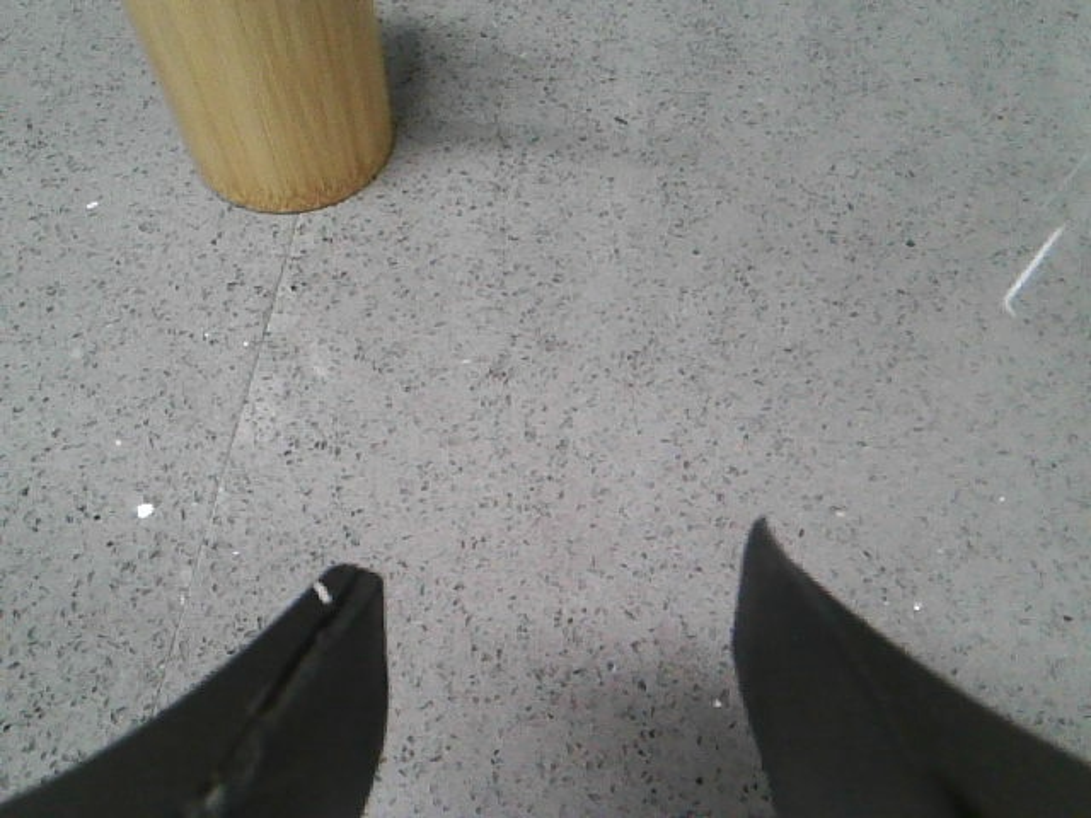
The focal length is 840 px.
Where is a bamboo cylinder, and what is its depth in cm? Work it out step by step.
Position in the image: (275, 84)
Opposite edges: (171, 106), (387, 106)
Apparent size = 387 - 171 = 216 px
Actual size ≈ 7.6 cm
Distance from the camera = focal length · actual size / apparent size = 840 · 7.6 / 216 = 29.6 cm
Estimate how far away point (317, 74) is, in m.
0.280
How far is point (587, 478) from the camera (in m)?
0.275
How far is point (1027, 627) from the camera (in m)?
0.253
